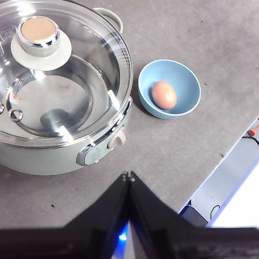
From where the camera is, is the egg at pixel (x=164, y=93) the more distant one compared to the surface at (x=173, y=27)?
No.
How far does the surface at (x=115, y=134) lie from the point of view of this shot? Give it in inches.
13.4
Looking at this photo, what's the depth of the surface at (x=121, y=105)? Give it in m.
0.334
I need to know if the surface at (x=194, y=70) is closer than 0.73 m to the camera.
Yes.
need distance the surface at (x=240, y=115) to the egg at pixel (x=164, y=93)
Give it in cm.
18.0
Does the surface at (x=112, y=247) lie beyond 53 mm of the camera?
Yes.
